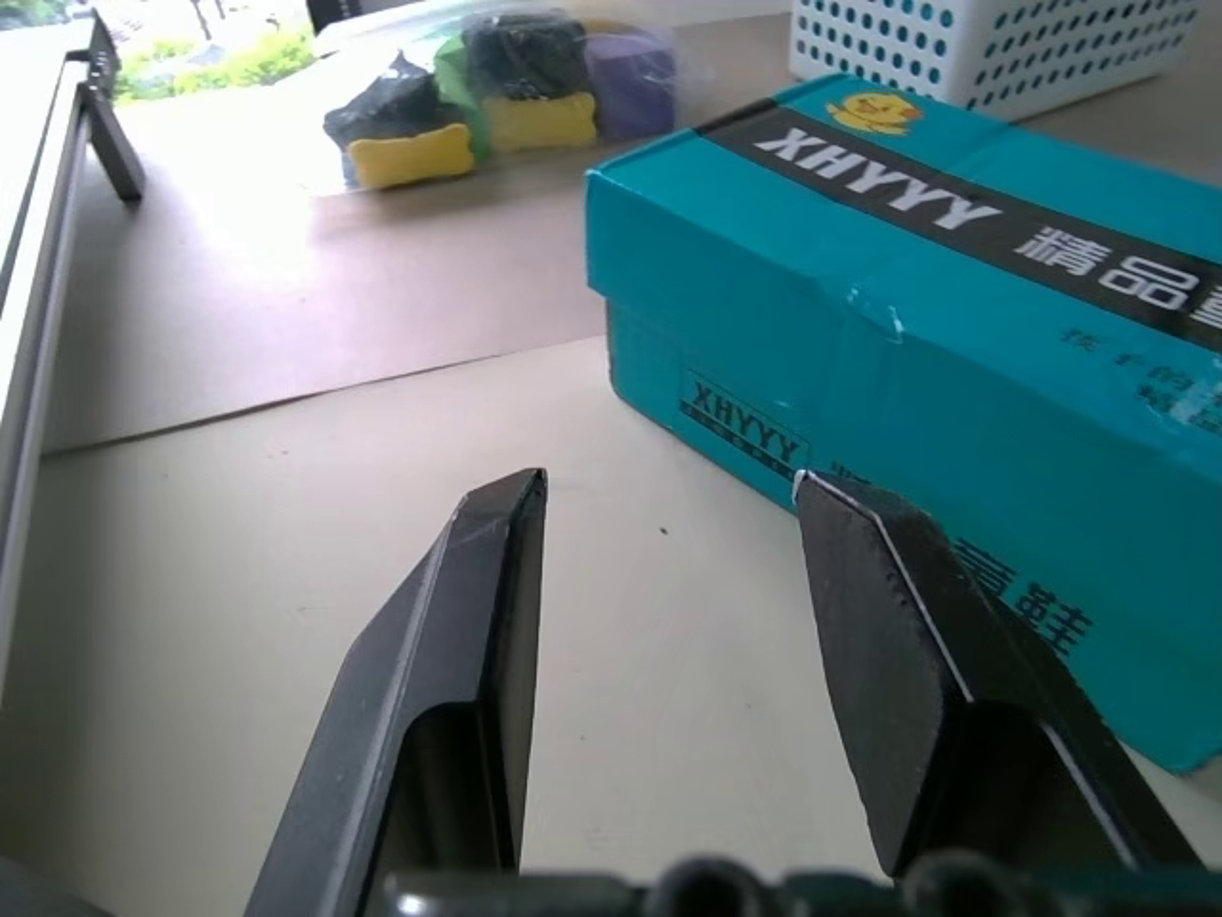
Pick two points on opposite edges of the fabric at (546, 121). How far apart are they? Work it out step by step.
True size ≈ 6.0 cm
Endpoints: (488, 125), (593, 119)
Size in pixels = √((593 - 488)² + (125 - 119)²) = 105 px
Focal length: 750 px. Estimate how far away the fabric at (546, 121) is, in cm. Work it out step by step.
Depth = focal length × true size / size in pixels = 750 × 6.0 / 105 = 42.9 cm
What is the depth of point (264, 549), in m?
0.26
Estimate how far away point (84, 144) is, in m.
0.38
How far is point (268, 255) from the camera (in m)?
0.39
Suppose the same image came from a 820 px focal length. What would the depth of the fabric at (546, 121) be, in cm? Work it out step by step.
Depth = focal length × true size / size in pixels = 820 × 6.0 / 105 = 46.9 cm
